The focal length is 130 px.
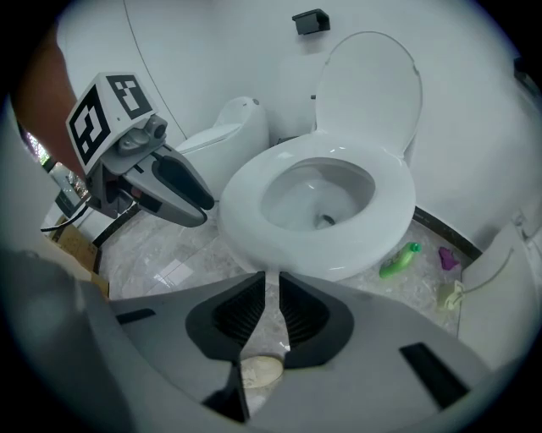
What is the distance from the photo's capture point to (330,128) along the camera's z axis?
0.379 m

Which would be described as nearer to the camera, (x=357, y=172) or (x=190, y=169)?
(x=190, y=169)

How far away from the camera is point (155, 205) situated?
0.106m

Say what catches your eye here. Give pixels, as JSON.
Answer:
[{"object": "green bottle", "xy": [400, 260]}]

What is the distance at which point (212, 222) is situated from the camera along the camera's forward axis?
77.8cm

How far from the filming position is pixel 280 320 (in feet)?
1.334

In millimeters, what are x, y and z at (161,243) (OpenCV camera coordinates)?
(-760, 224, 702)

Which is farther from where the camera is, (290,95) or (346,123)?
(290,95)

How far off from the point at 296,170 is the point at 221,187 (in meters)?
0.610

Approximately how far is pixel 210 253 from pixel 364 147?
809 millimetres

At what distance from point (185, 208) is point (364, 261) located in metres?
0.212

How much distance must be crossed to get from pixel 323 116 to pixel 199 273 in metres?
0.866

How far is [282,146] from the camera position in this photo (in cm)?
35.9

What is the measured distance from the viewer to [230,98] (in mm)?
1079

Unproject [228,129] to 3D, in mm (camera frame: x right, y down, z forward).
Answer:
(-269, -495, 680)

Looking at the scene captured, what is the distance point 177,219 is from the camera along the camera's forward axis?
0.127 metres

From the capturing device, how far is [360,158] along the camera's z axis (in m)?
0.332
